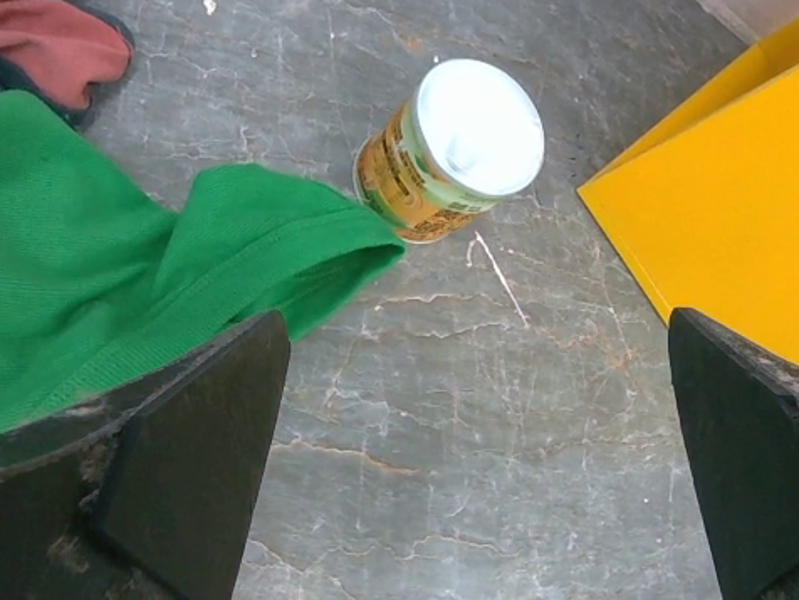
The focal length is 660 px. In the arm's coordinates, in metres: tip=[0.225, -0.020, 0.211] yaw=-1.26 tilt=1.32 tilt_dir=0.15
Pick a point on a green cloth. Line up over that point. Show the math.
Green cloth: at (78, 283)
Going straight down, the gripper lands at: (247, 419)
Offset right in the image ≈ -0.080 m
Offset up in the image ≈ 0.044 m
Image right, in the arm's axes = (cos(yaw), sin(yaw)) = (cos(-1.26), sin(-1.26)) = (0.306, -0.952)
Image up, in the arm's axes = (-sin(yaw), cos(yaw)) = (0.952, 0.306)
Move = offset right * image right + offset up * image up = -0.080 * (0.306, -0.952) + 0.044 * (0.952, 0.306) = (0.017, 0.090) m
Goal = tip + move = (0.225, -0.020) + (0.017, 0.090) = (0.242, 0.070) m
Length of the move = sqrt(0.017^2 + 0.090^2) = 0.092 m
Lined up before the move (within 0.02 m)? 0.092 >= 0.02, so no
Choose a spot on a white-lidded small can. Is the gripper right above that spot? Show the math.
White-lidded small can: at (462, 147)
Going straight down, the gripper lands at: (247, 419)
Offset right in the image ≈ 0.066 m
Offset up in the image ≈ 0.125 m
Image right, in the arm's axes = (cos(yaw), sin(yaw)) = (cos(-1.26), sin(-1.26)) = (0.306, -0.952)
Image up, in the arm's axes = (-sin(yaw), cos(yaw)) = (0.952, 0.306)
Move = offset right * image right + offset up * image up = 0.066 * (0.306, -0.952) + 0.125 * (0.952, 0.306) = (0.139, -0.025) m
Goal = tip + move = (0.225, -0.020) + (0.139, -0.025) = (0.364, -0.045) m
Length of the move = sqrt(0.139^2 + (-0.025)^2) = 0.141 m
Lined up (within 0.02 m)? 0.141 >= 0.02, so no
